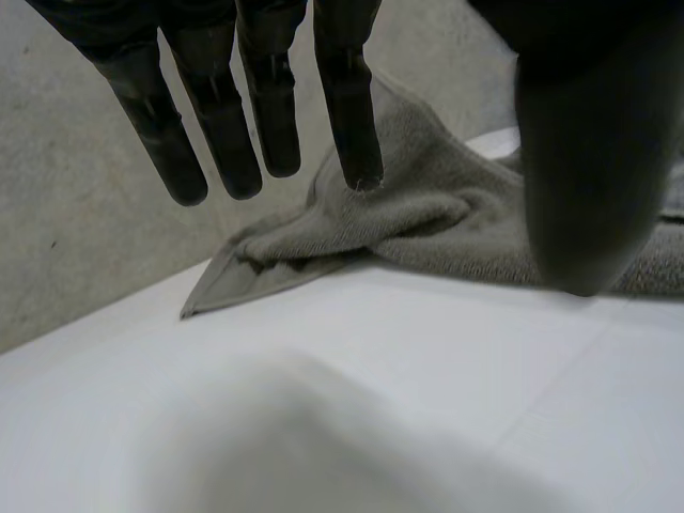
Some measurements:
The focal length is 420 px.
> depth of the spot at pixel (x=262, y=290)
394 mm
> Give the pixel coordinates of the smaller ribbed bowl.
Smaller ribbed bowl not found
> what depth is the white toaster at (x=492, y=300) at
No white toaster in this image
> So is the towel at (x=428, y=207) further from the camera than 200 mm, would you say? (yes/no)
Yes
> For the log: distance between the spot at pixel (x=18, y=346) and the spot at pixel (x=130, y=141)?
293 mm
